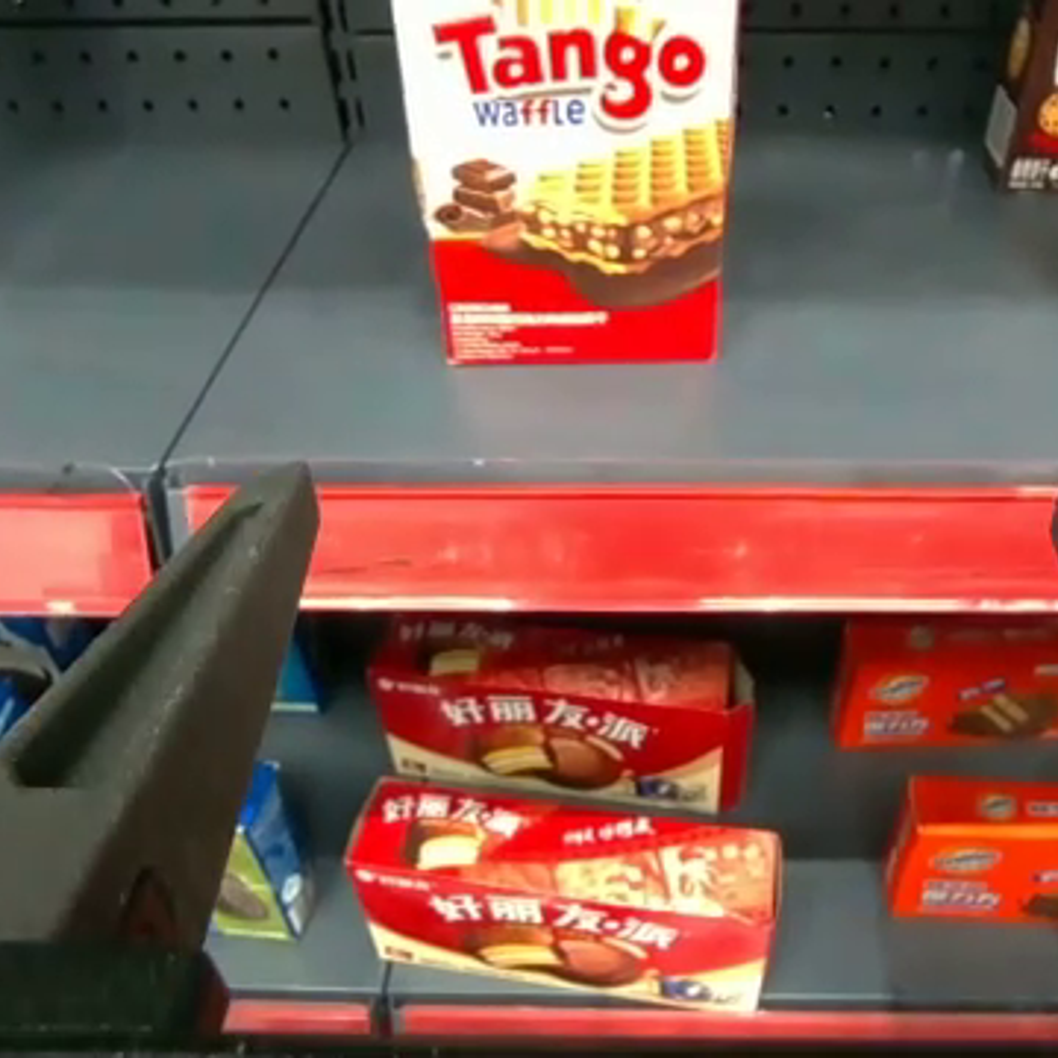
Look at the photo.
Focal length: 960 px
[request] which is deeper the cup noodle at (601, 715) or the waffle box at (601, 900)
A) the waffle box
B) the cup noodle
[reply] B
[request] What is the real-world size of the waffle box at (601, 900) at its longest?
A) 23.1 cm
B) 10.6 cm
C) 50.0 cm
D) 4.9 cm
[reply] A
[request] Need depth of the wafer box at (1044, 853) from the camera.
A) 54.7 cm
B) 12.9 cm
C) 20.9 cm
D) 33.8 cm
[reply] A
